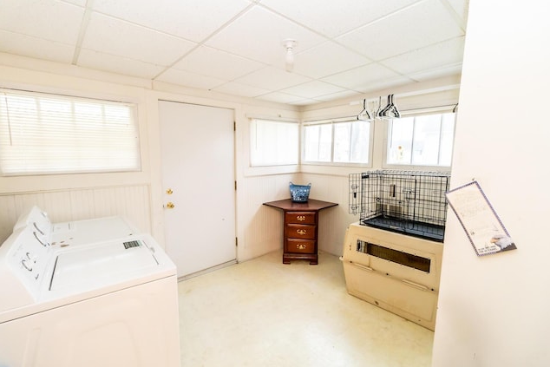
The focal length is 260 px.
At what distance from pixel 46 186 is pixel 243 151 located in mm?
1991

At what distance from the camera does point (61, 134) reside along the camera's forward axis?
7.11 feet

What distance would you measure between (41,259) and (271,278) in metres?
2.22

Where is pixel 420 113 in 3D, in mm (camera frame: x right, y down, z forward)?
(1534, -741, 2696)

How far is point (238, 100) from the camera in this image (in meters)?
3.25

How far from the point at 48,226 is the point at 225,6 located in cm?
193

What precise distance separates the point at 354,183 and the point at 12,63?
11.2 feet

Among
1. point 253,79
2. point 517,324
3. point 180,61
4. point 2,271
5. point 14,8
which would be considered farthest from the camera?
point 253,79

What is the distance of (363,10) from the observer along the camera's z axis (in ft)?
4.27

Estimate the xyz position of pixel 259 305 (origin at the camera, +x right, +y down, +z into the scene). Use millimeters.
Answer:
(-149, 1210, 2526)

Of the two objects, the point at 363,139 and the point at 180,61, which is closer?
the point at 180,61

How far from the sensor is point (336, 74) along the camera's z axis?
2322mm

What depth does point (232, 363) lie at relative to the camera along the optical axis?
1.84 m

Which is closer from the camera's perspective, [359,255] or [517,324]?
[517,324]

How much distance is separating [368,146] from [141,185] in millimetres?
2648

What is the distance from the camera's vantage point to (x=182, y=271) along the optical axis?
3000 millimetres

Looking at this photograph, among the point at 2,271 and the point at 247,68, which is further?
the point at 247,68

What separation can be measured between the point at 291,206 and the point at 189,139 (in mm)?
1556

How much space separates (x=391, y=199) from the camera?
2932 millimetres

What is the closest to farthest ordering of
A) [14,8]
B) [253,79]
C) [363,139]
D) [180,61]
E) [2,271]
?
[2,271], [14,8], [180,61], [253,79], [363,139]

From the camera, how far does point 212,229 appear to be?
10.6 feet

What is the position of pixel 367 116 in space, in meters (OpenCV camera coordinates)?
(0.95, -0.69, 2.63)

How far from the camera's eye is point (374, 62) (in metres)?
2.03
